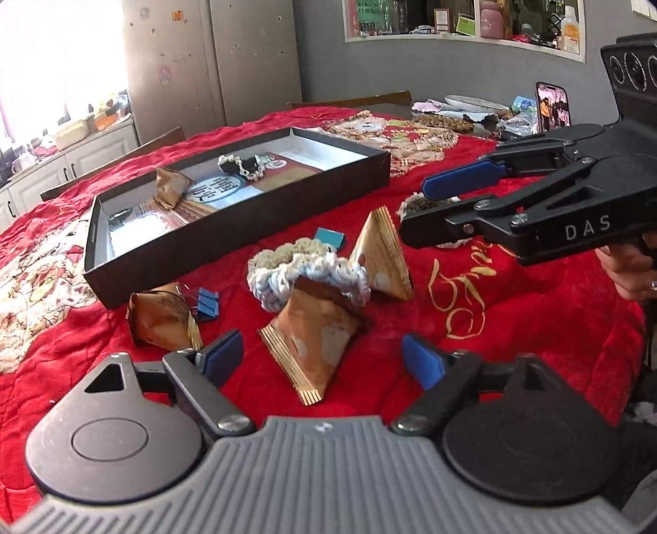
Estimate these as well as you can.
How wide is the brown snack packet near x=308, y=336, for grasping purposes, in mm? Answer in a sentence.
Edge to edge, the brown snack packet near x=308, y=336 spans 39 mm.
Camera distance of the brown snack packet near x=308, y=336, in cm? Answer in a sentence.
From where the picture was taken, the brown snack packet near x=308, y=336 is about 14.4 cm away.
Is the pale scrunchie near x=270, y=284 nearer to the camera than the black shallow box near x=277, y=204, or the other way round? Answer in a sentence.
Between the black shallow box near x=277, y=204 and the pale scrunchie near x=270, y=284, the one closer to the camera is the pale scrunchie.
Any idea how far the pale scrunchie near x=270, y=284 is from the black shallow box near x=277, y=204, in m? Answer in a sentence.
A straight line from the pale scrunchie near x=270, y=284 to the black shallow box near x=277, y=204 would be 0.127 m long.
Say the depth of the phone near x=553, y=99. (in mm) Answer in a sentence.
In this image, the depth of the phone near x=553, y=99 is roughly 380 mm.
